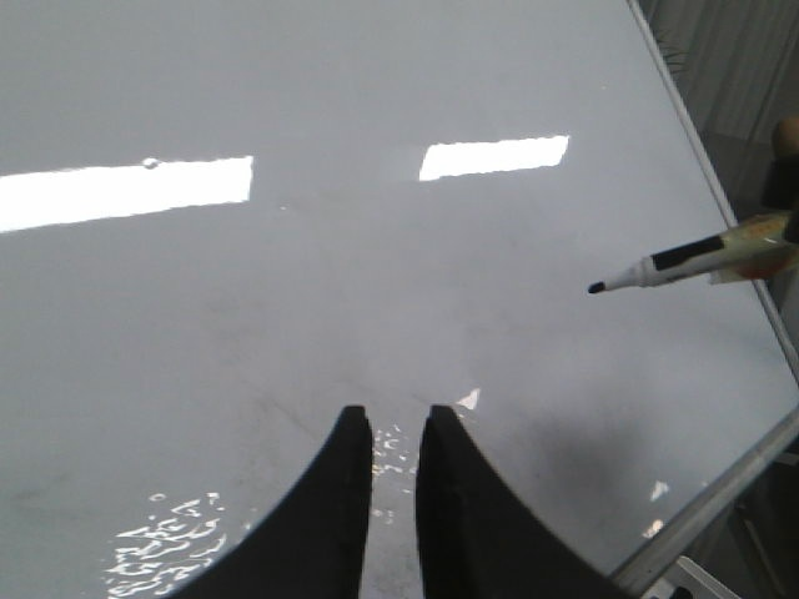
Prompt: What's the left-right separation from the fingertips to the marker at x=681, y=256? Give it in meters.
Response: right: 0.125

Prompt: How much farther forward along the gripper's axis is the marker at x=681, y=256 than the fingertips? Give it in meters. Number only.
Response: 0.157

